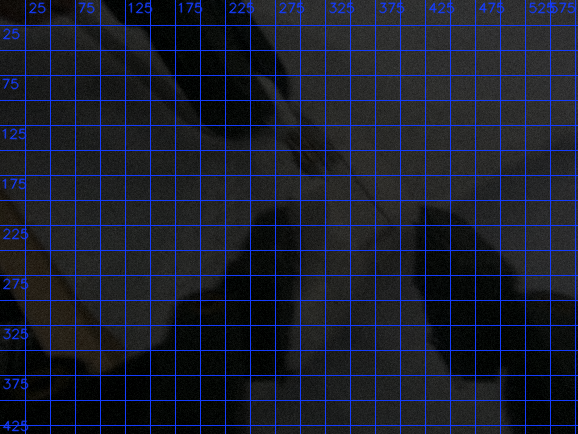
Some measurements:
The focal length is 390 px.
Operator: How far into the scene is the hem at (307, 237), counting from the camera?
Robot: The range from the camera to the hem at (307, 237) is 9.7 cm.
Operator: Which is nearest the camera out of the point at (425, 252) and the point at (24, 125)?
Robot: Of the two, the point at (425, 252) and the point at (24, 125), the one nearest the camera is the point at (425, 252).
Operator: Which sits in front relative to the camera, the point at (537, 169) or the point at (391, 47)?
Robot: In the comparison between the point at (537, 169) and the point at (391, 47), the closer to the camera is the point at (537, 169).
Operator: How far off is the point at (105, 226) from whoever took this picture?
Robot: The point at (105, 226) is at a depth of 18.9 cm.
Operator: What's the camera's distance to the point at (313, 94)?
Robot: The camera sees the point at (313, 94) at a depth of 20.7 cm.
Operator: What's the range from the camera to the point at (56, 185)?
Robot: The point at (56, 185) sits 20.5 cm from the camera.
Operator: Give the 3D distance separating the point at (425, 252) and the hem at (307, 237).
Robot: The vector from the point at (425, 252) to the hem at (307, 237) has a length of 2.8 cm.
